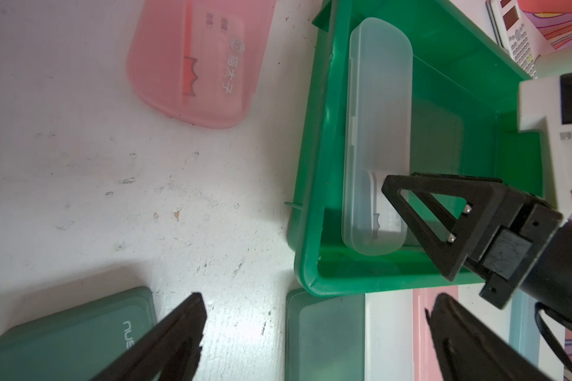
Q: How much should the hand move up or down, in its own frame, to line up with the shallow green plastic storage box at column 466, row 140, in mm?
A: It's 23mm down.
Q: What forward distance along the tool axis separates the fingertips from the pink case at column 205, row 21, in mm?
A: 120mm or so.
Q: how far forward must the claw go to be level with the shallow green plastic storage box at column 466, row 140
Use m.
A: 0.257m ahead.
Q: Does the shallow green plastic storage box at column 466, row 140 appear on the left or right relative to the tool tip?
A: The answer is right.
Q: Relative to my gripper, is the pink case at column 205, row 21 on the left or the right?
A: Left for the pink case at column 205, row 21.
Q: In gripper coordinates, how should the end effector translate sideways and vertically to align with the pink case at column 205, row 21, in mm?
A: Go 74mm left and 103mm up.
